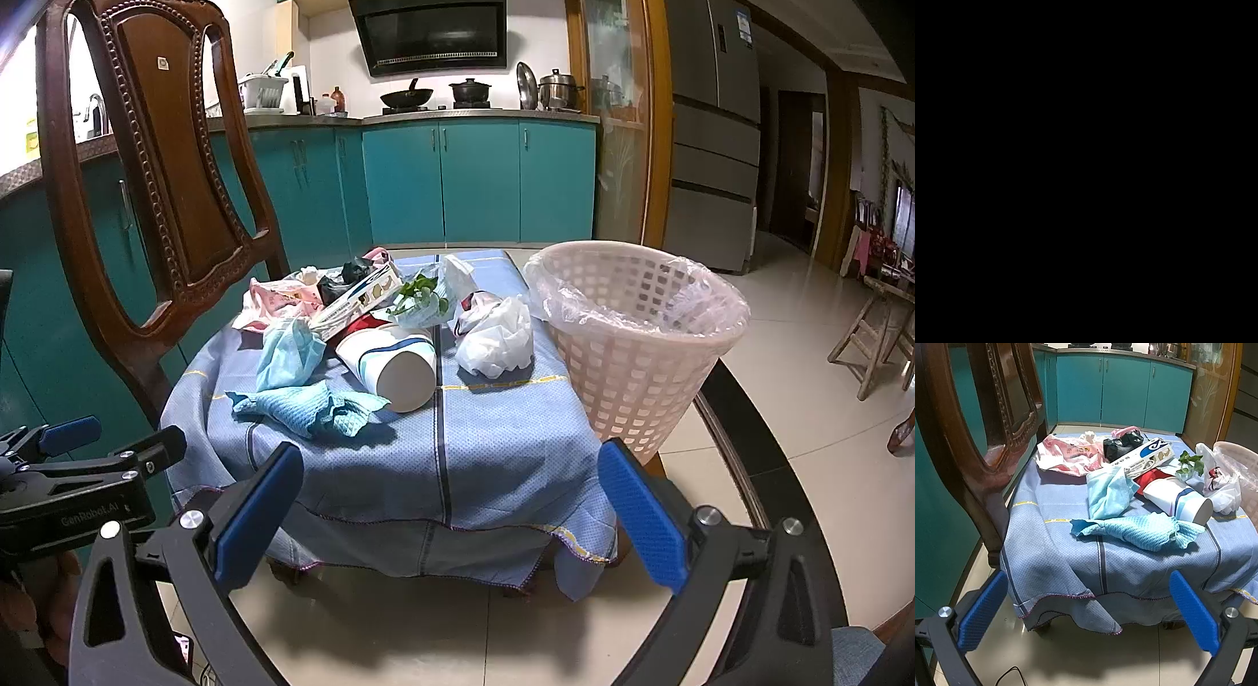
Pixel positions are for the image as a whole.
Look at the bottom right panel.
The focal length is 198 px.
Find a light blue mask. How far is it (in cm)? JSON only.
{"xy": [1108, 491], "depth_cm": 28.3}
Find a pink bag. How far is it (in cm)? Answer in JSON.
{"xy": [1066, 454], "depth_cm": 35.5}
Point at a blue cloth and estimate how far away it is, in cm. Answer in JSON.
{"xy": [1063, 539], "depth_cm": 25.7}
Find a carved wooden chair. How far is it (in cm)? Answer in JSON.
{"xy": [940, 419], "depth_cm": 11.5}
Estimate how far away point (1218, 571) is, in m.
0.237
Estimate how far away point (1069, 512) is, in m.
0.296
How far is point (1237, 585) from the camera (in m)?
0.260
